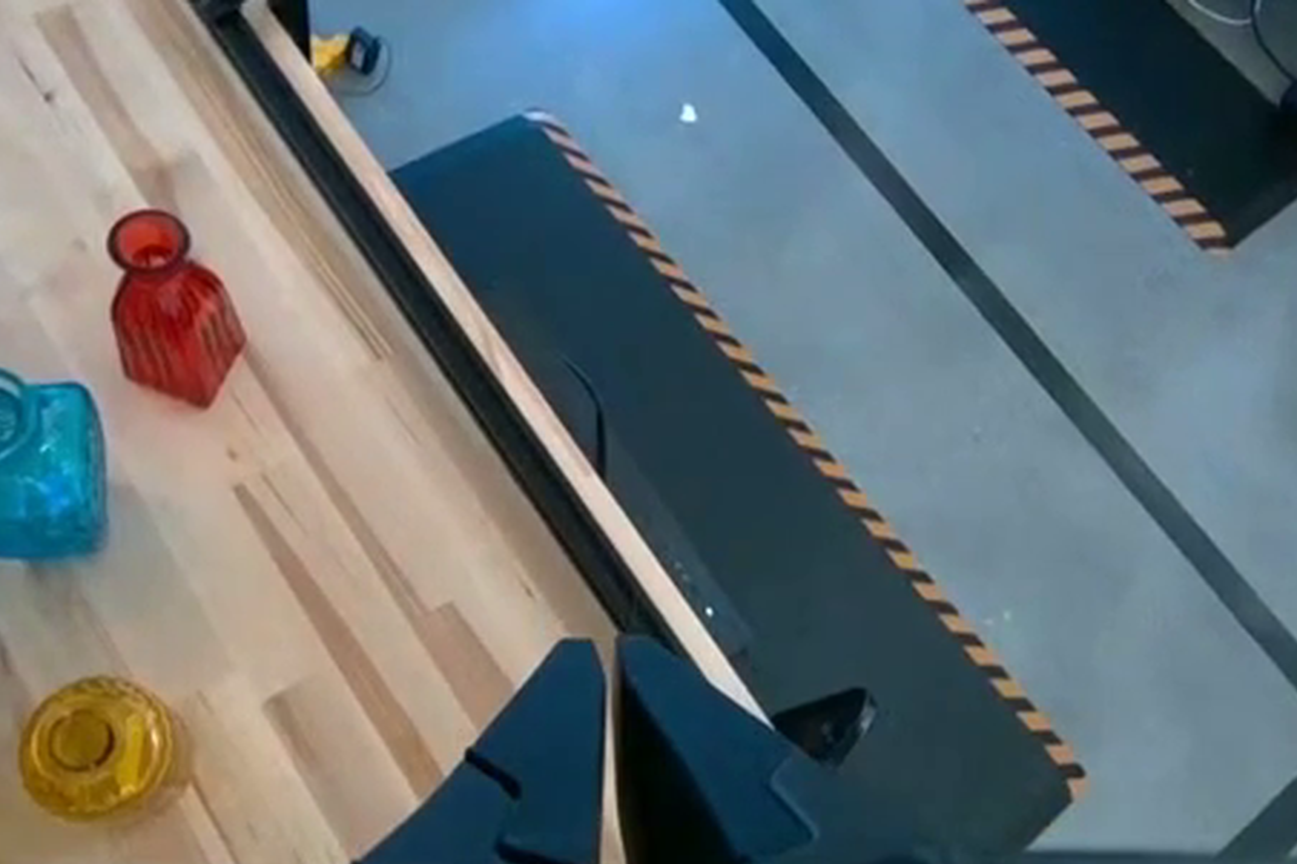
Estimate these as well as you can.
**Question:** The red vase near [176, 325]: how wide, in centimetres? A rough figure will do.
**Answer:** roughly 6 centimetres

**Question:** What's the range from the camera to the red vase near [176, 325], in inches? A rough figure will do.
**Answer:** roughly 18 inches

